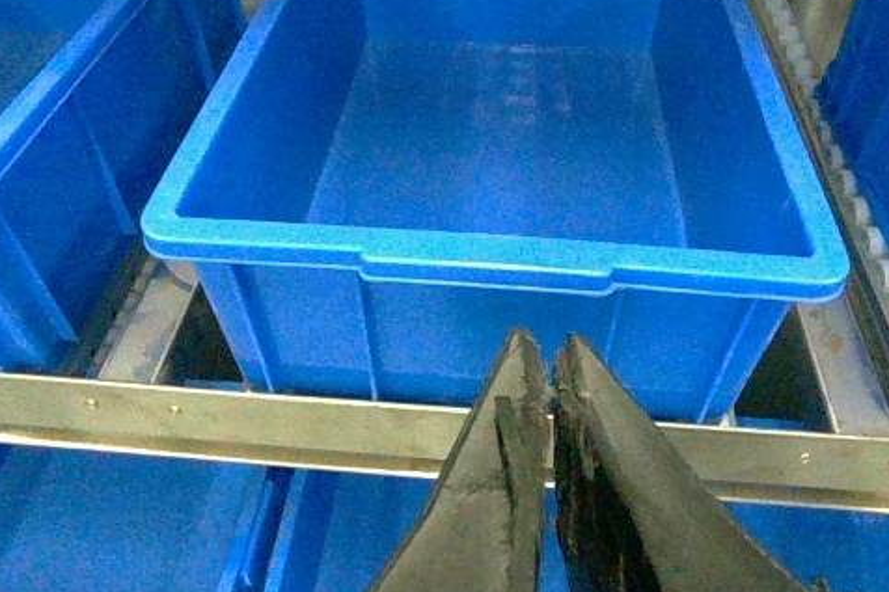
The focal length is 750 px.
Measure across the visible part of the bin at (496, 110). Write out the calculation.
Actual size ~ 35.2 cm
Edges: (192, 127), (812, 165)
Apparent size = sqrt((812 - 192)**2 + (165 - 127)**2) = 621 px
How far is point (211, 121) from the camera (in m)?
0.434
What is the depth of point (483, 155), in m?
0.671
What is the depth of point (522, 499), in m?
0.070
